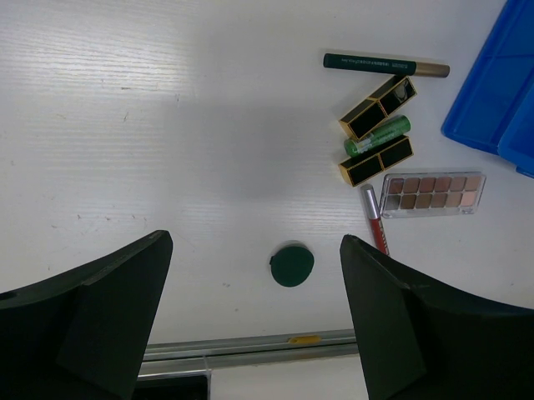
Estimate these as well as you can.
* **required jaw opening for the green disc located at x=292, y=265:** 55 mm
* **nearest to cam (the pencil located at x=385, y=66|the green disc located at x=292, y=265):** the pencil
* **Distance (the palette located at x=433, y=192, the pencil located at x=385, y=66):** 162 mm
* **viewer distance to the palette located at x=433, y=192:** 386 mm
